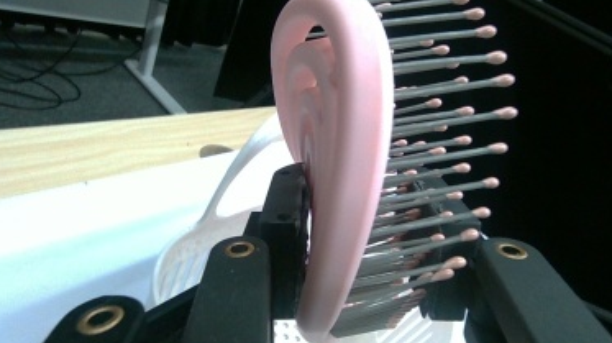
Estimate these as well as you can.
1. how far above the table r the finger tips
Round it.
15 cm
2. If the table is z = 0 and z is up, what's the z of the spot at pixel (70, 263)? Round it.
0 cm
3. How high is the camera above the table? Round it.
21 cm
